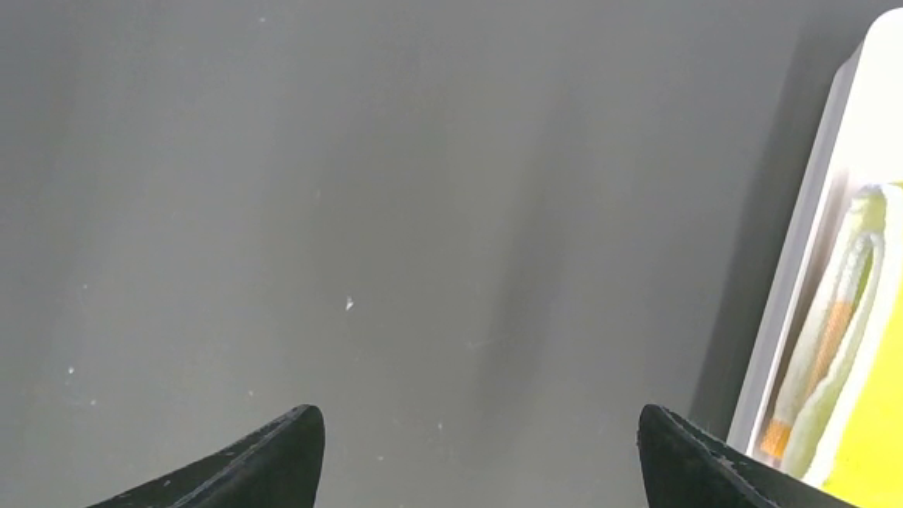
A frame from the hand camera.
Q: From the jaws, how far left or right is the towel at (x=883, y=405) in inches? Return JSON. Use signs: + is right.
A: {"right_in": 5.6}
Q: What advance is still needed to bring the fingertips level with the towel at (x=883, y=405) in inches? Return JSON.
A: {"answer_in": 1.5}
